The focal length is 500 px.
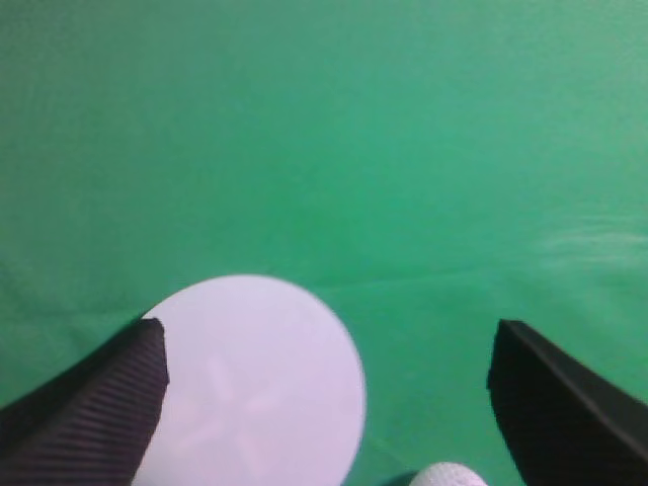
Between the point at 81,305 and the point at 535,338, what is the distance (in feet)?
0.625

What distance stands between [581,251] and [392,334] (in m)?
0.099

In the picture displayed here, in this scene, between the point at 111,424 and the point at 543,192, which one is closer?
the point at 111,424

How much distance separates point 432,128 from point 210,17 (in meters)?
0.115

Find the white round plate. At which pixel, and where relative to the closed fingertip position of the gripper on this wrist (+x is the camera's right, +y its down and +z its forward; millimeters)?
[258,384], offset (-31, 37, 98)

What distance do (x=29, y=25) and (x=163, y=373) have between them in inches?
7.55

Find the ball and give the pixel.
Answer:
[448, 476]

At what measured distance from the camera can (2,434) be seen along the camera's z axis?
0.229ft

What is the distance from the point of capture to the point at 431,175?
0.772ft

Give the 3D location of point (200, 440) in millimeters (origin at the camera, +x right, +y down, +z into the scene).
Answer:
(-52, 92, 214)

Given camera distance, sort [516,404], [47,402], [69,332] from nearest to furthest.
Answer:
1. [47,402]
2. [516,404]
3. [69,332]

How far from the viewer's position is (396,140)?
0.235m

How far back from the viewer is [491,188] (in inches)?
9.33

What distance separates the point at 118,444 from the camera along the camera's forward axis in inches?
3.73

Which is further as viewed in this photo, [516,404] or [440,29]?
[440,29]

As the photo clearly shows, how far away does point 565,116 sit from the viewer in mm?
241

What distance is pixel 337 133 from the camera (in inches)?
9.18

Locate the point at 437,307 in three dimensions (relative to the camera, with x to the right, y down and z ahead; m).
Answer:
(0.053, 0.038, 0.233)

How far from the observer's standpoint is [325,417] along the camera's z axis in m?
0.223
